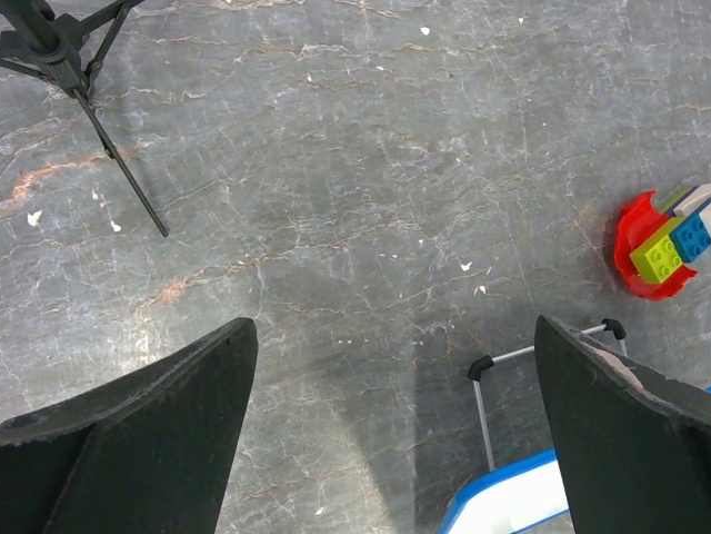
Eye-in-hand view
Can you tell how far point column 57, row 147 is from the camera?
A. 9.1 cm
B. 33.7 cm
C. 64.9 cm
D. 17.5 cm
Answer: B
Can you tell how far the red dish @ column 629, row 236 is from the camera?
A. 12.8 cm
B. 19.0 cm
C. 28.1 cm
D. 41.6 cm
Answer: D
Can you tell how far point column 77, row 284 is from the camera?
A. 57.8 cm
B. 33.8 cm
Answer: B
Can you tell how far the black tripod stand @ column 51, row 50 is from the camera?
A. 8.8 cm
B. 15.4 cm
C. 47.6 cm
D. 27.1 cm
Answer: D
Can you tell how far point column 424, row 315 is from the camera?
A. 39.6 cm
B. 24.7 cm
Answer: A
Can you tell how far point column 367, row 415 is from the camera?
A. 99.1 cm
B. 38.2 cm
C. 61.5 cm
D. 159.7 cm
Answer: B
